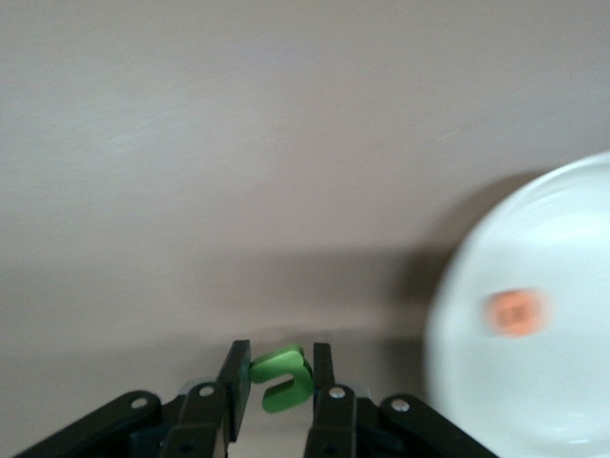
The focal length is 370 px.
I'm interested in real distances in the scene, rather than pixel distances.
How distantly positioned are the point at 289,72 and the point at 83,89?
10.7 cm

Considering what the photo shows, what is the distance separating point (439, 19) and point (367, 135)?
7.4 cm

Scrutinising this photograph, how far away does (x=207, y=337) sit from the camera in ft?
0.66

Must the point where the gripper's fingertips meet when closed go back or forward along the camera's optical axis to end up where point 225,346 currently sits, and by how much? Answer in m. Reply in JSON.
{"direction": "forward", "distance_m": 0.038}

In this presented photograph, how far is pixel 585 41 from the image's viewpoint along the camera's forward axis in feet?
0.67

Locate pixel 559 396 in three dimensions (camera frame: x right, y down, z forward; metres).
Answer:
(0.145, 0.096, 0.211)

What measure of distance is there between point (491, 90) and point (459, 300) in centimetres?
11.6

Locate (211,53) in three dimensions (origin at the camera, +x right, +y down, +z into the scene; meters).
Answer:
(-0.050, -0.092, 0.191)

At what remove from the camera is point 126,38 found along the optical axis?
188 mm

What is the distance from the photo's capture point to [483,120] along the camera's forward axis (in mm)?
202

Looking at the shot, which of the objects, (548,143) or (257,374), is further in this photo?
(548,143)

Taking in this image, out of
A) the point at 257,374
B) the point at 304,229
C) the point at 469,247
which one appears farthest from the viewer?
the point at 304,229

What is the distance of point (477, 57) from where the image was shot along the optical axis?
0.20 meters

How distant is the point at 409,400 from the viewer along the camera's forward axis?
0.11m

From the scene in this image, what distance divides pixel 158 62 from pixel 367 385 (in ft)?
0.68

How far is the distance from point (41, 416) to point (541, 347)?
279 millimetres

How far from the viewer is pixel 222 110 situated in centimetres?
19.3

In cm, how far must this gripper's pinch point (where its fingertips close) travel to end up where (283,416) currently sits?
6.1

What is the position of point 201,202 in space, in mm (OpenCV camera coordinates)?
(-56, -15, 196)

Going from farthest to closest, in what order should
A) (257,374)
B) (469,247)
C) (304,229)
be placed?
(304,229) → (469,247) → (257,374)

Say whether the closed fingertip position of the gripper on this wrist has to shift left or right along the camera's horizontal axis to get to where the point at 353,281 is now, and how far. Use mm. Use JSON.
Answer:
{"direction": "right", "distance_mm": 36}

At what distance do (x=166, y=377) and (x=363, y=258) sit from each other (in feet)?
0.41

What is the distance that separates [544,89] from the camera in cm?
20.3

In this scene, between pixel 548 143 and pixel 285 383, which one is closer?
pixel 285 383

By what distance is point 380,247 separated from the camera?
0.20m

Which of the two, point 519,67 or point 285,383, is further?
point 519,67

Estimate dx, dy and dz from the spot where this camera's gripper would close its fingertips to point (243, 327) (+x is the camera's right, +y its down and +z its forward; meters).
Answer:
(-0.024, -0.007, 0.037)
